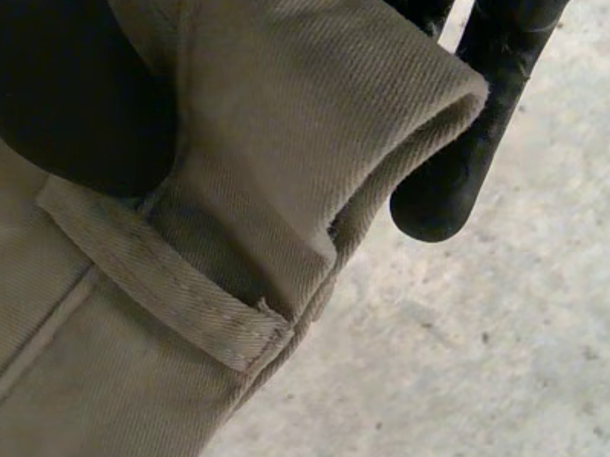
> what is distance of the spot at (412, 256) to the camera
70.3 centimetres
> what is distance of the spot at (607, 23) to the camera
76.0 centimetres
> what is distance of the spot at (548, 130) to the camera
73.3 centimetres
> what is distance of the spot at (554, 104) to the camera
73.9 centimetres
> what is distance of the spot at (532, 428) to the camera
66.2 centimetres
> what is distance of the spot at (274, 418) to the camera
66.8 centimetres
